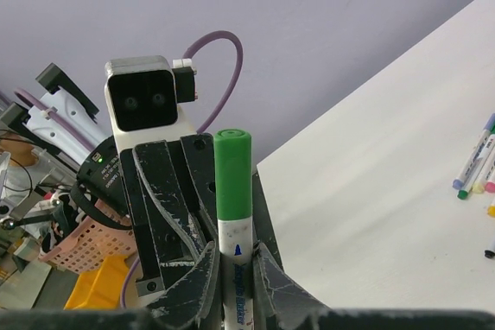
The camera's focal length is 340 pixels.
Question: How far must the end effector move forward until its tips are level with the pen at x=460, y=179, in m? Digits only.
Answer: 0.208

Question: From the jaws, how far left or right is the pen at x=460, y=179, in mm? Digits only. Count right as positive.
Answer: +274

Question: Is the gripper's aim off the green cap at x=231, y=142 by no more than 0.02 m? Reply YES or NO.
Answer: NO

